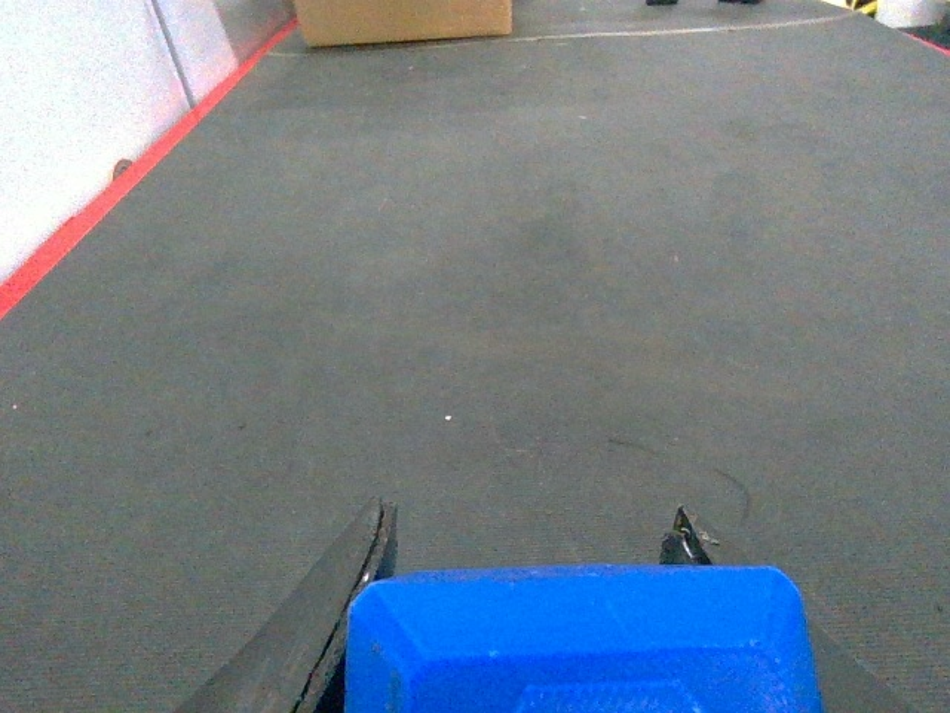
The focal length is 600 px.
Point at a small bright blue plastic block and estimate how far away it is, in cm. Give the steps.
Pixel: (555, 639)
Opposite edges: (349, 639), (808, 639)
Size in pixels = 808 - 349 = 459 px
Physical size ~ 4.7 cm
Distance from the camera = focal length * physical size / size in pixels = 600 * 4.7 / 459 = 6.1 cm
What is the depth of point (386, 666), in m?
0.06
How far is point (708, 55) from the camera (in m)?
1.09
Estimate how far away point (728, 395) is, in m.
0.43
